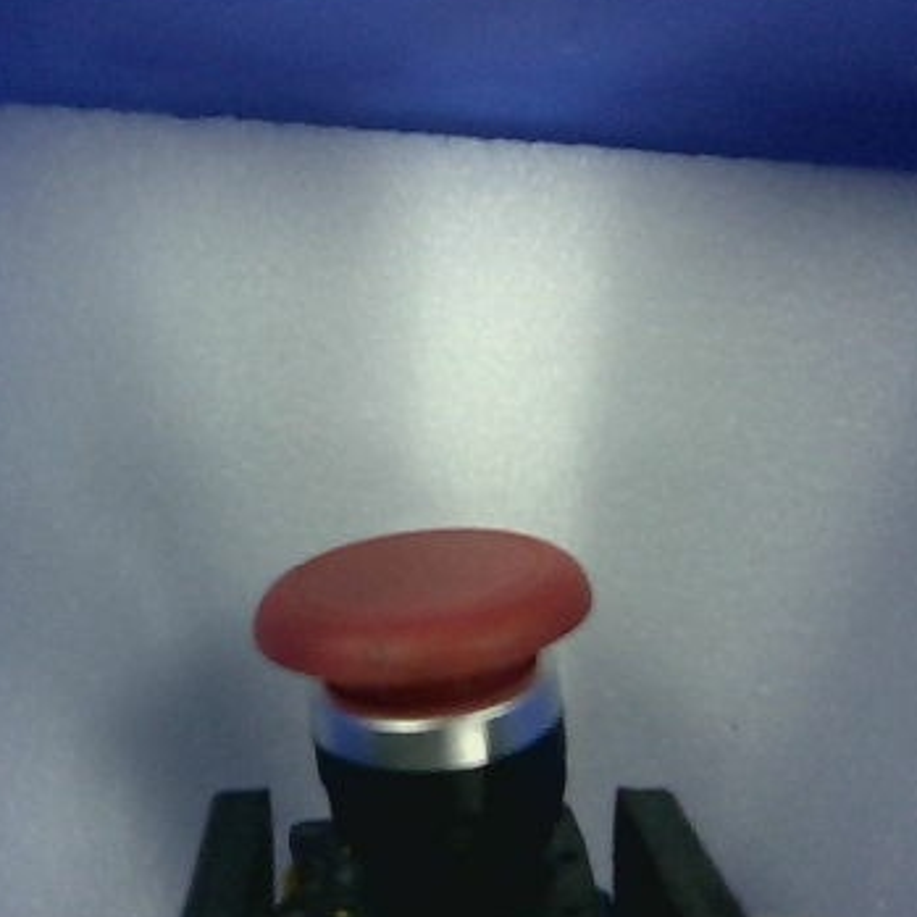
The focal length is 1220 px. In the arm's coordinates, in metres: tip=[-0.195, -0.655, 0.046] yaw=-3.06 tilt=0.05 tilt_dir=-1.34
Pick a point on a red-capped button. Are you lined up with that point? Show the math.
Red-capped button: pixel (413, 621)
Where the gripper would land: (442, 862)
Offset right in the picture ≈ -0.004 m
Offset up in the picture ≈ 0.038 m
Picture right, in the arm's axes = (cos(yaw), sin(yaw)) = (cos(-3.06), sin(-3.06)) = (-0.997, -0.082)
Picture up, in the arm's axes = (-sin(yaw), cos(yaw)) = (0.082, -0.997)
Move = offset right * picture right + offset up * picture up = -0.004 * (-0.997, -0.082) + 0.038 * (0.082, -0.997) = (0.007, -0.038) m
Target = tip + move = (-0.195, -0.655) + (0.007, -0.038) = (-0.188, -0.693) m
Length of the move = sqrt(0.007^2 + (-0.038)^2) = 0.039 m
Lined up (within 0.02 m)? 0.039 >= 0.02, so no
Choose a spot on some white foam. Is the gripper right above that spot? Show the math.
White foam: pixel (828, 416)
Where the gripper would land: (442, 862)
Offset right in the picture ≈ 0.055 m
Offset up in the picture ≈ 0.057 m
Picture right, in the arm's axes = (cos(yaw), sin(yaw)) = (cos(-3.06), sin(-3.06)) = (-0.997, -0.082)
Picture up, in the arm's axes = (-sin(yaw), cos(yaw)) = (0.082, -0.997)
Move = offset right * picture right + offset up * picture up = 0.055 * (-0.997, -0.082) + 0.057 * (0.082, -0.997) = (-0.050, -0.061) m
Target = tip + move = (-0.195, -0.655) + (-0.050, -0.061) = (-0.245, -0.716) m
Length of the move = sqrt((-0.050)^2 + (-0.061)^2) = 0.079 m
Lined up (within 0.02 m)? 0.079 >= 0.02, so no
